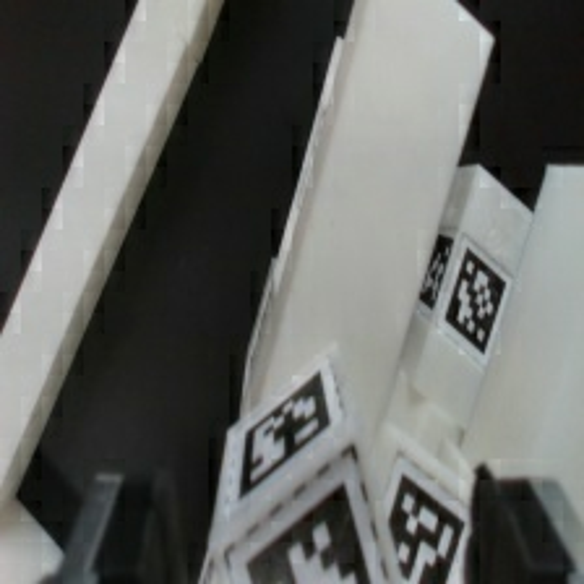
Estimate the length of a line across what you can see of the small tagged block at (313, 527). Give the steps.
Actual size ≈ 2.5 cm
Edge pixels: (237, 545), (369, 515)
Size in pixels = sqrt((369 - 237)^2 + (545 - 515)^2) = 135 px
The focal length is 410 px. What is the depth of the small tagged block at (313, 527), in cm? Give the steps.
Depth = focal length * actual size / size in pixels = 410 * 2.5 / 135 = 7.6 cm
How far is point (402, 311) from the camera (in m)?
0.107
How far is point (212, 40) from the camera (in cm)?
19.3
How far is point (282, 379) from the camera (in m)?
0.106
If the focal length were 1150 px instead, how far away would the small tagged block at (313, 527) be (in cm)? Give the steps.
Depth = focal length * actual size / size in pixels = 1150 * 2.5 / 135 = 21.3 cm
